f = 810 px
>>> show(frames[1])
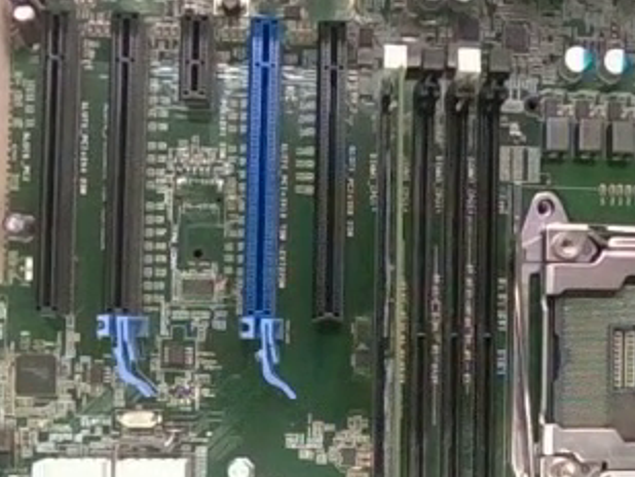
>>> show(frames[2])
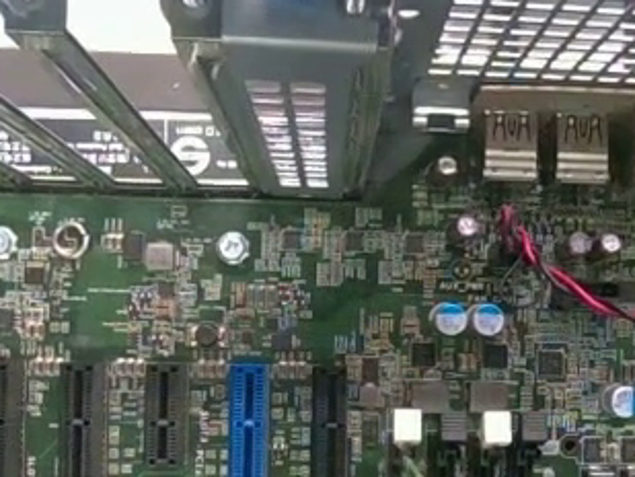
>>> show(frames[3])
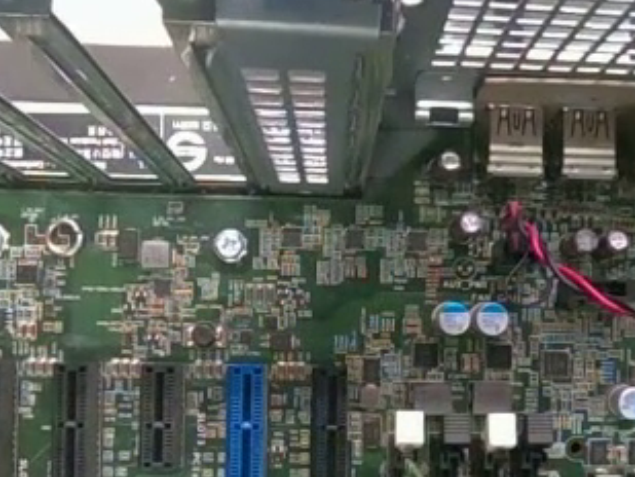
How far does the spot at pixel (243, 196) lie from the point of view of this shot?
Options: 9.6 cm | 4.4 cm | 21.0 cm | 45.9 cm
21.0 cm
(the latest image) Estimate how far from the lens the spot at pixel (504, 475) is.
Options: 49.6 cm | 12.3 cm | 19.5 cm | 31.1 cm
19.5 cm
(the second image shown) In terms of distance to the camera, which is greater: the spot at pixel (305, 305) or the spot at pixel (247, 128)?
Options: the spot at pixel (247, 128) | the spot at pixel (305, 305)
the spot at pixel (305, 305)
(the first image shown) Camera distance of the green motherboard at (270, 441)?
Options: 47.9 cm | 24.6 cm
24.6 cm
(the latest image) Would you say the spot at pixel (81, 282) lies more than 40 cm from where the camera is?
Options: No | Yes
No
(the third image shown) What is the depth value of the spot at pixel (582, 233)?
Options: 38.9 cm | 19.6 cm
19.6 cm
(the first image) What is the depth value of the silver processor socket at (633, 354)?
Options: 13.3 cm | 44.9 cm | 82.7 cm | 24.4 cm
24.4 cm
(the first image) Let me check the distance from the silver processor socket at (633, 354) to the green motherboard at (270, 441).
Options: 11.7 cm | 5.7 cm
11.7 cm
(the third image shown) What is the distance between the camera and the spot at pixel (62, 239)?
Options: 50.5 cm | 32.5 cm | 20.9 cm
20.9 cm
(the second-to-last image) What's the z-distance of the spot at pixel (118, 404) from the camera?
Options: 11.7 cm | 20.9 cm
20.9 cm
